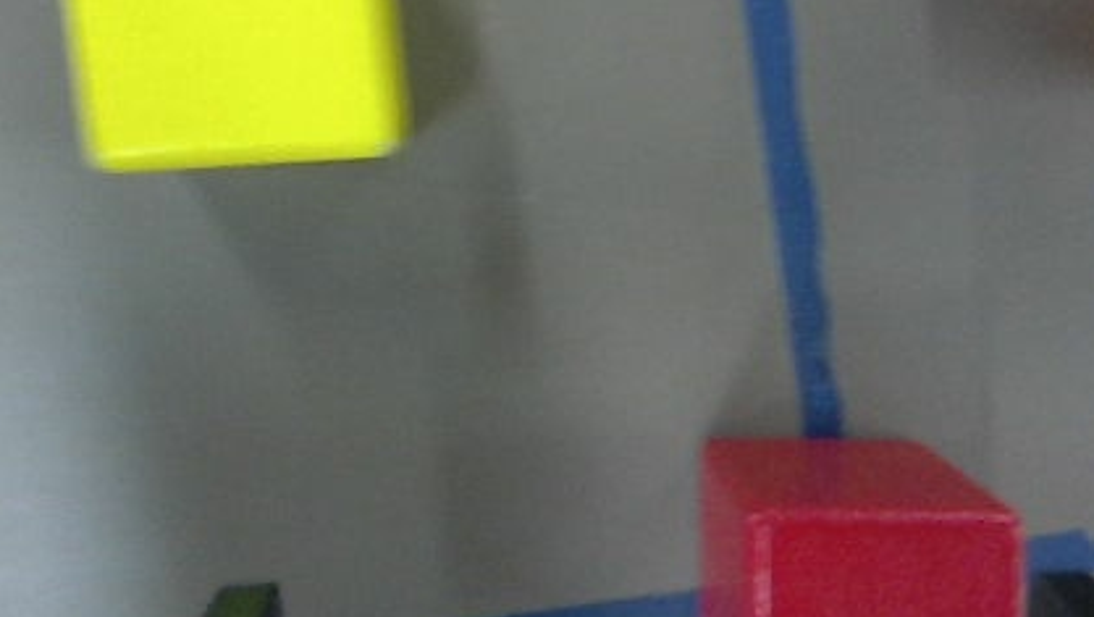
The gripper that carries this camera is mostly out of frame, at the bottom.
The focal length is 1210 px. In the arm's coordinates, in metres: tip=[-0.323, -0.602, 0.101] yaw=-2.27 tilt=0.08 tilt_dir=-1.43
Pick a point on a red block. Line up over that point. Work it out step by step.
Red block: pixel (861, 568)
Where the gripper would land: (582, 402)
Offset right in the image ≈ 0.045 m
Offset up in the image ≈ -0.017 m
Image right, in the arm's axes = (cos(yaw), sin(yaw)) = (cos(-2.27), sin(-2.27)) = (-0.644, -0.765)
Image up, in the arm's axes = (-sin(yaw), cos(yaw)) = (0.765, -0.644)
Move = offset right × image right + offset up × image up = 0.045 × (-0.644, -0.765) + (-0.017) × (0.765, -0.644) = (-0.042, -0.023) m
Goal = tip + move = (-0.323, -0.602) + (-0.042, -0.023) = (-0.365, -0.625) m
Distance to move = √((-0.042)² + (-0.023)²) = 0.048 m
Lined up before moving (within 0.02 m)? 0.048 ≥ 0.02, so no
